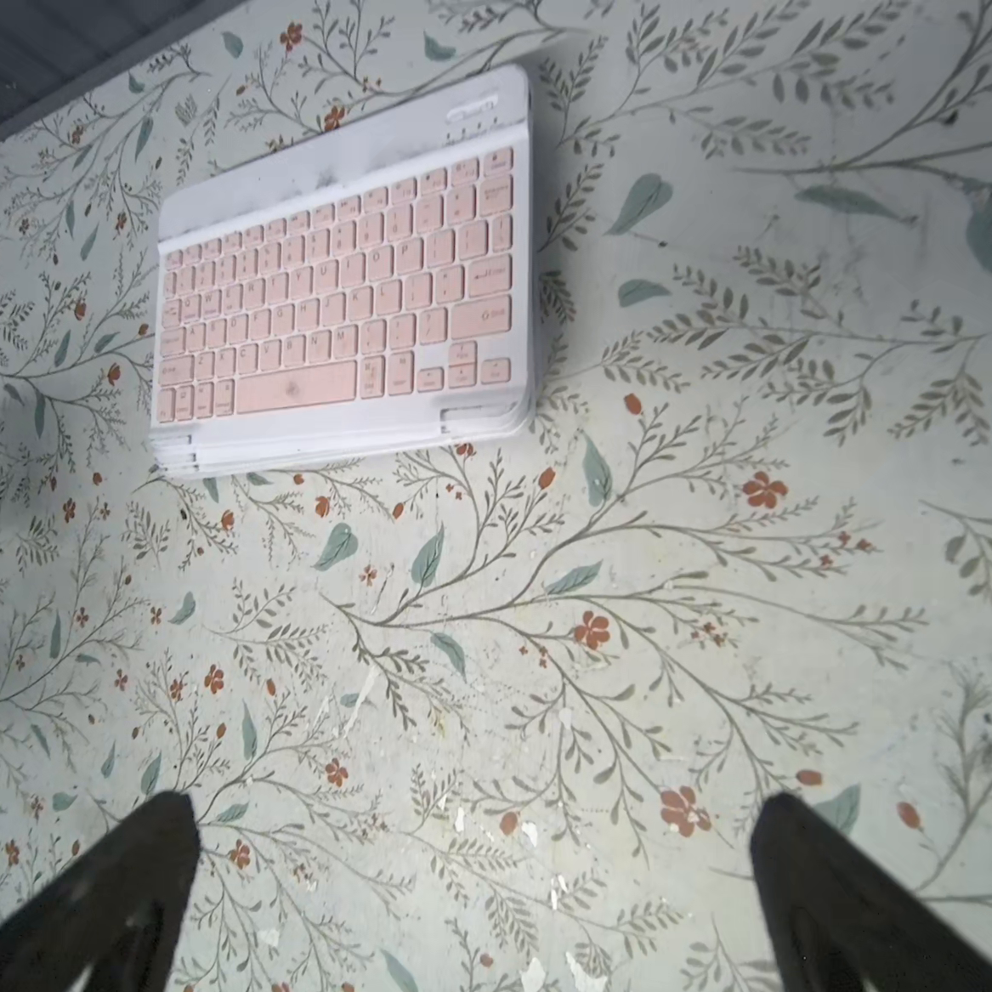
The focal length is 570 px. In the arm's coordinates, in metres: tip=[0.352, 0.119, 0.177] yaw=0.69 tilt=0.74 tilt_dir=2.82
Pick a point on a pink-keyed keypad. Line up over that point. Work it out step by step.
Pink-keyed keypad: pixel (303, 306)
Where the gripper would land: (652, 684)
Gap right in the picture ~ -0.177 m
Gap up in the picture ~ 0.180 m
Picture right, in the arm's axes = (cos(yaw), sin(yaw)) = (cos(0.69), sin(0.69)) = (0.771, 0.637)
Picture up, in the arm's axes = (-sin(yaw), cos(yaw)) = (-0.637, 0.771)
Move = gap right * picture right + gap up * picture up = -0.177 * (0.771, 0.637) + 0.180 * (-0.637, 0.771) = (-0.251, 0.026) m
New position = tip + move = (0.352, 0.119) + (-0.251, 0.026) = (0.101, 0.145) m
Length of the move = sqrt((-0.251)**2 + 0.026**2) = 0.252 m
Already lined up (within 0.02 m)? 0.252 >= 0.02, so no
